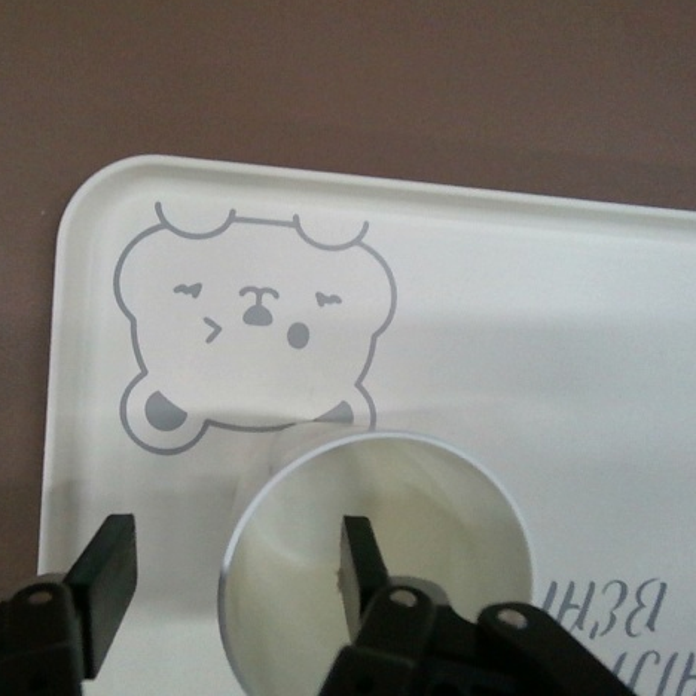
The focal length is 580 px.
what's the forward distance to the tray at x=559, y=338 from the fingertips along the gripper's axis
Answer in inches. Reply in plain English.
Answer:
Counting only the direction the gripper points, the tray is ahead of the jaw tips by 2.7 in.
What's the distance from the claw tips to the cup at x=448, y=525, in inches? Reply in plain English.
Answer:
The cup sits 2.8 in from the gripper's fingertips.
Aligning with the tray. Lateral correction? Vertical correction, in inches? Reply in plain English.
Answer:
Getting the TCP in line with the tray takes 4.9 in to the right and 2.3 in up.
